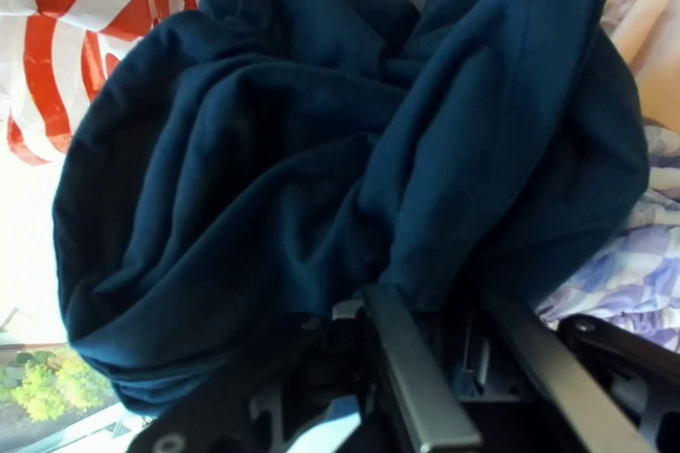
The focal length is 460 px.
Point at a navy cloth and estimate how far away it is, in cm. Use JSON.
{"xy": [257, 112], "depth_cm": 17.7}
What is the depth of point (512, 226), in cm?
14.5
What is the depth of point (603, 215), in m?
0.141
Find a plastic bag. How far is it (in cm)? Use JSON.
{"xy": [25, 55], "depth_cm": 37.8}
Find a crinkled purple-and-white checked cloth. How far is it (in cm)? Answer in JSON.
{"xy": [652, 285], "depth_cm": 18.0}
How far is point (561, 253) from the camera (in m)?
0.145
